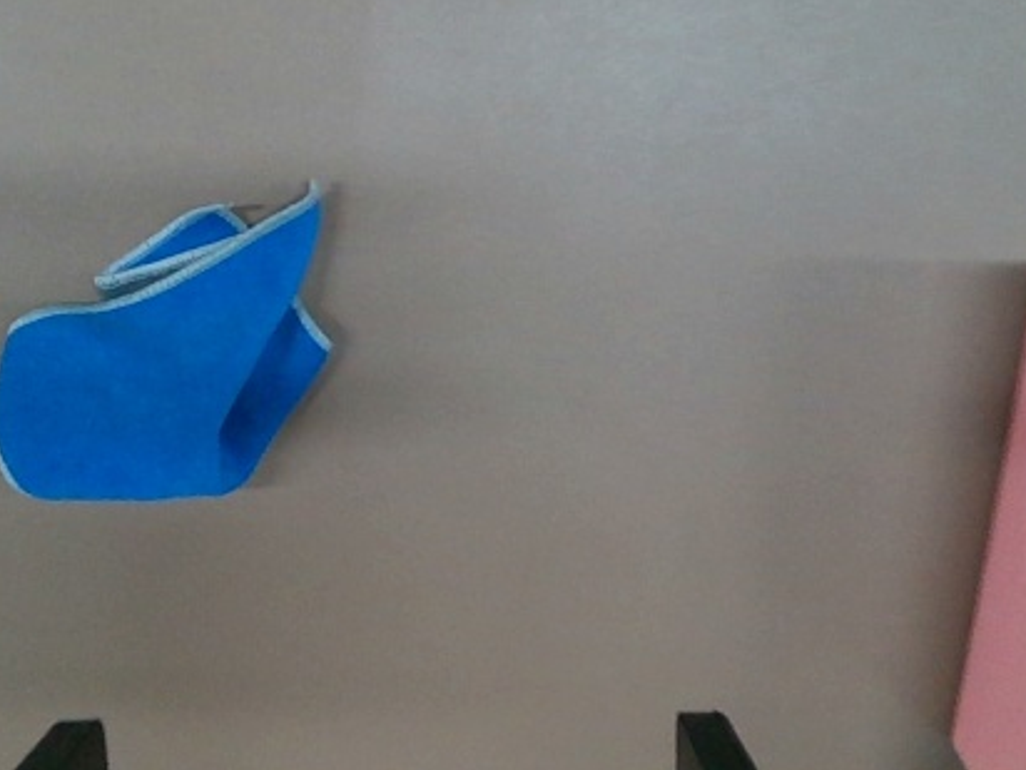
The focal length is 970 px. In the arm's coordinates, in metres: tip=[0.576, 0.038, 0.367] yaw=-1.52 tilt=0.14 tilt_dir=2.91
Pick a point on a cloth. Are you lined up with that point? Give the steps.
Cloth: at (158, 375)
Spot straight below the gripper: (460, 318)
Offset right in the image ≈ -0.155 m
Offset up in the image ≈ -0.021 m
Image right, in the arm's axes = (cos(yaw), sin(yaw)) = (cos(-1.52), sin(-1.52)) = (0.051, -0.999)
Image up, in the arm's axes = (-sin(yaw), cos(yaw)) = (0.999, 0.051)
Move = offset right · image right + offset up · image up = -0.155 · (0.051, -0.999) + (-0.021) · (0.999, 0.051) = (-0.029, 0.154) m
Goal = tip + move = (0.576, 0.038) + (-0.029, 0.154) = (0.547, 0.192) m
Distance to move = √((-0.029)² + 0.154²) = 0.157 m
Lined up (within 0.02 m)? 0.157 ≥ 0.02, so no
